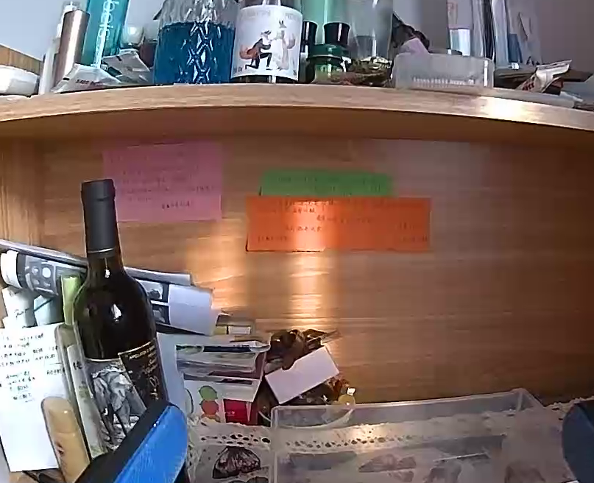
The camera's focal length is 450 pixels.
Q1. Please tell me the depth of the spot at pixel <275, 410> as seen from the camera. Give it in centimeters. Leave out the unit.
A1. 39.0

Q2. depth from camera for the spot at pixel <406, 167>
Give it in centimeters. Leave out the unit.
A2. 49.3

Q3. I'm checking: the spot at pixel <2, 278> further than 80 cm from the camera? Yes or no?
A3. no

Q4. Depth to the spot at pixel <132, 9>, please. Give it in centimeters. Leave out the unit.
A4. 48.2

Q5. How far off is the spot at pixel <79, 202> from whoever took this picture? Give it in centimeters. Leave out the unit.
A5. 49.8

